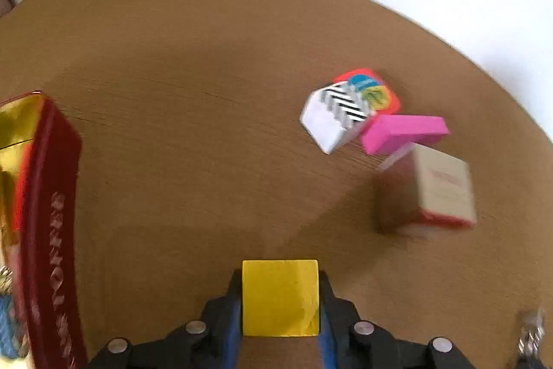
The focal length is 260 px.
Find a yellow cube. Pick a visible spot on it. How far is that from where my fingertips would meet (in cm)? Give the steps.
Where the fingertips would meet: at (277, 272), depth ≈ 13.1 cm
Yellow cube: at (279, 290), depth ≈ 10.1 cm
Ahead = object depth − fingertip depth = 10.1 − 13.1 = -3.0 cm
Right of the fingertips ≈ 0.1 cm
Down from the fingertips ≈ 0.0 cm
Straight-line distance = √(ahead² + right² + down²) = √((-3.0)² + 0.1² + 0.0²) = 3.0 cm
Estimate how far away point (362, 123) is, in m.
0.145
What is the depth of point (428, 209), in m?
0.117
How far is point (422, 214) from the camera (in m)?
0.118
